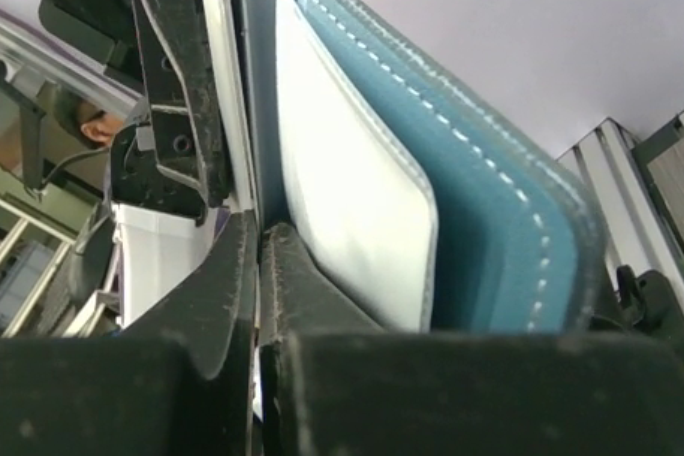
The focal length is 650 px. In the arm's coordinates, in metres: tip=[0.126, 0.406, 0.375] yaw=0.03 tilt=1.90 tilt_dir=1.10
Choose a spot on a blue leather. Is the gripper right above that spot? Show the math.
Blue leather: at (523, 275)
Where the gripper would land: below the picture
Gap right in the picture ≈ 0.037 m
Gap up in the picture ≈ -0.061 m (measured in the arm's xy plane; from this camera angle, the point appears above the landing spot)
Picture right, in the arm's axes = (cos(yaw), sin(yaw)) = (cos(0.03), sin(0.03)) = (1.000, 0.030)
Picture up, in the arm's axes = (-sin(yaw), cos(yaw)) = (-0.030, 1.000)
Move = gap right × picture right + gap up × picture up = 0.037 × (1.000, 0.030) + (-0.061) × (-0.030, 1.000) = (0.039, -0.060) m
Target = tip + move = (0.126, 0.406) + (0.039, -0.060) = (0.165, 0.346) m
Length of the move = √(0.039² + (-0.060)²) = 0.072 m
Lined up (within 0.02 m)? 0.072 ≥ 0.02, so no
